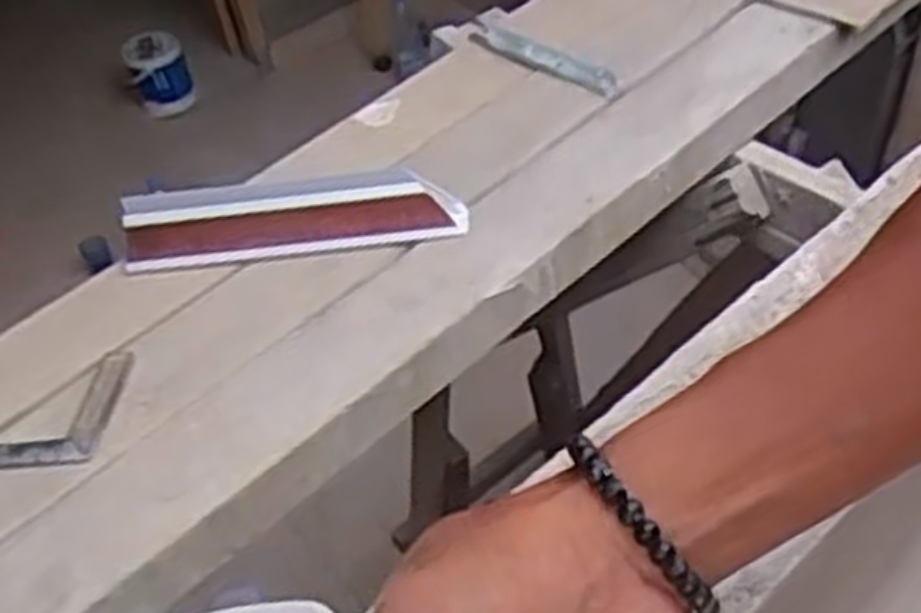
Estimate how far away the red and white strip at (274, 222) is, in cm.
119.5
